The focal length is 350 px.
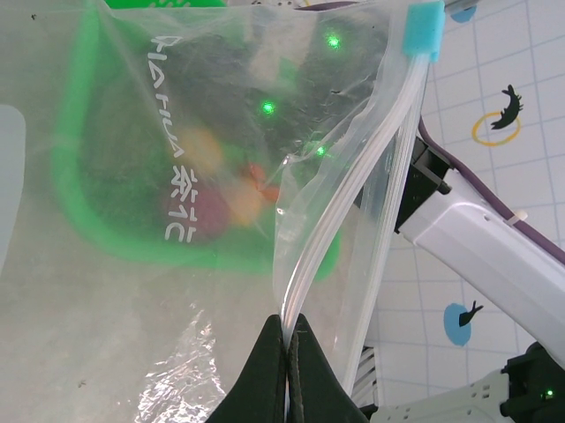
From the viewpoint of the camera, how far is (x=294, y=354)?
2.77 inches

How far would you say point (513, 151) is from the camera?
0.646m

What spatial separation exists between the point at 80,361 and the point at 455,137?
28.66 inches

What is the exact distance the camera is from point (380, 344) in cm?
77.9

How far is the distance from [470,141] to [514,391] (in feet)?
1.705

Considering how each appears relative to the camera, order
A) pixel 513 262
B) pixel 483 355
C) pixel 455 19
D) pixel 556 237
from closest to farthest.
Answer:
pixel 513 262 → pixel 556 237 → pixel 483 355 → pixel 455 19

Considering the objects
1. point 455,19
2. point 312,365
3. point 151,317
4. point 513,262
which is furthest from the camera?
point 455,19

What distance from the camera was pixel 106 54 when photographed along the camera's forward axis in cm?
33.7

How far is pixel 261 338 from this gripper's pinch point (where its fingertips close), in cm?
2.0

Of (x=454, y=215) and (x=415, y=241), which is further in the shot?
(x=415, y=241)

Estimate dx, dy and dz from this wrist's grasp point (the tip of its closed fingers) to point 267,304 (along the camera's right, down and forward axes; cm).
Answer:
(-2.2, 9.9, 40.3)

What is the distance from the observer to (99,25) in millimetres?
334

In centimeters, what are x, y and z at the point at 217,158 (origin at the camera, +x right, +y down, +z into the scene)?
(-7.2, -6.2, 39.3)

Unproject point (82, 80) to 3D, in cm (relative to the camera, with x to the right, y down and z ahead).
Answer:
(-18.8, -12.5, 32.3)

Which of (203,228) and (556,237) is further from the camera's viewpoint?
(556,237)

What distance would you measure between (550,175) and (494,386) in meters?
0.464

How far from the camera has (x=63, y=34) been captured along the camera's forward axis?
31.4 centimetres

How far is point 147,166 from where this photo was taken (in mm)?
361

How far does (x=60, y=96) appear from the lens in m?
0.307

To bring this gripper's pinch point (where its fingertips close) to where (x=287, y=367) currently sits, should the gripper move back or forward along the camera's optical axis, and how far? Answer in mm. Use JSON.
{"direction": "back", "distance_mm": 22}

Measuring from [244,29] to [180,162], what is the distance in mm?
151

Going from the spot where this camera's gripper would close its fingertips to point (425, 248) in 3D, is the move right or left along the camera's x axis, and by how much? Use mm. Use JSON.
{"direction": "right", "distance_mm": 115}

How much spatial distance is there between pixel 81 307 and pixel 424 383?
0.693 metres

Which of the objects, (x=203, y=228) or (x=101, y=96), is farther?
(x=203, y=228)

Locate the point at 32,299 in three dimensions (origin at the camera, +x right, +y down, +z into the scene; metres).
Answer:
(-0.199, 0.069, 0.272)

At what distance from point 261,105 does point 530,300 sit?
272 millimetres

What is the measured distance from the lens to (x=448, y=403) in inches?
13.93
